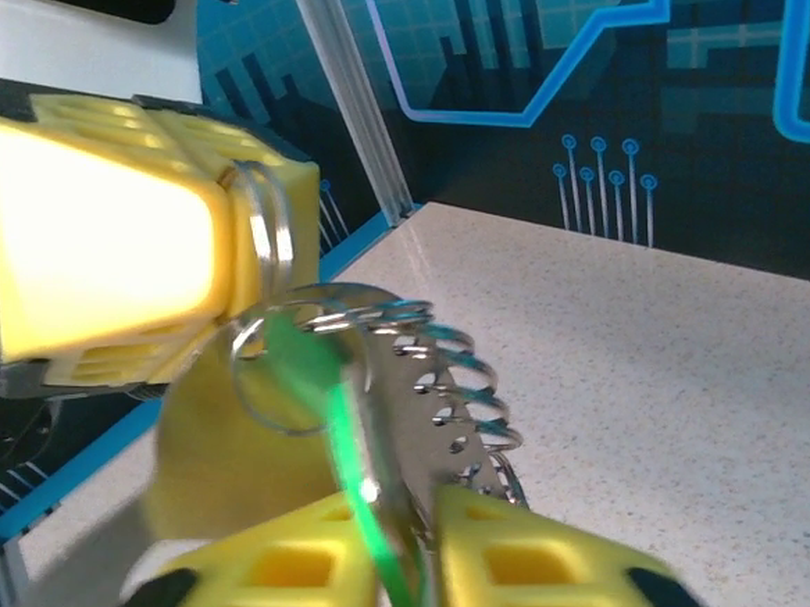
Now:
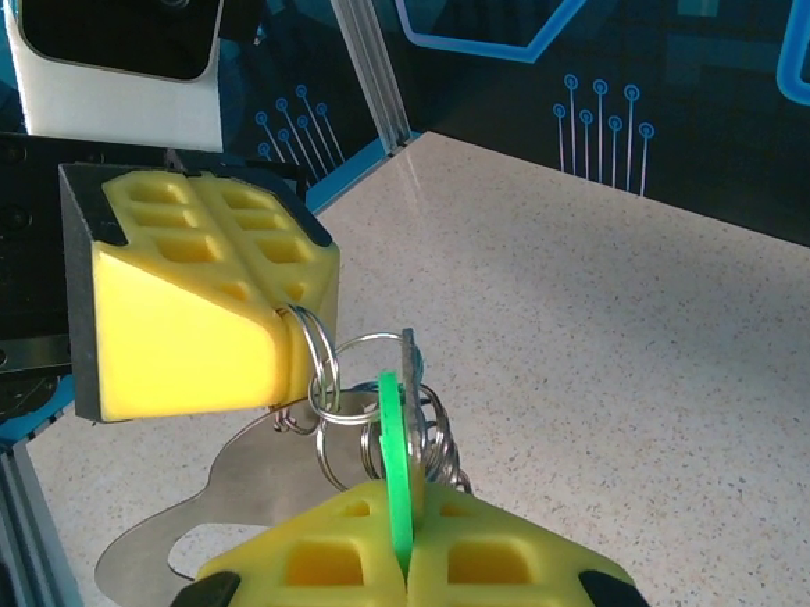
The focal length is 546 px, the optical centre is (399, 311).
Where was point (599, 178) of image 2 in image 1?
[605, 233]
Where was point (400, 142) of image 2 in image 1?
[403, 214]
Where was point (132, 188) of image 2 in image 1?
moved
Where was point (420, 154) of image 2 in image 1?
[423, 224]
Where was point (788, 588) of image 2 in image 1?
out of view
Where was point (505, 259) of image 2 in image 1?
[518, 317]
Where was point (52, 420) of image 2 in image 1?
[48, 512]
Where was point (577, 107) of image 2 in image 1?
[577, 165]
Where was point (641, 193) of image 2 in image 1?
[649, 245]
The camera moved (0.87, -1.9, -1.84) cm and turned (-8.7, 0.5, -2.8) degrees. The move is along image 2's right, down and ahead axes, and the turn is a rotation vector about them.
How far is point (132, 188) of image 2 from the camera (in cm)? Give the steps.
Match in image 1: it moved, so can't triangulate
Depth ≈ 11.6 cm
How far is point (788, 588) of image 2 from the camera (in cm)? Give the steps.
Match in image 1: out of view, so can't triangulate
Depth ≈ 35.3 cm
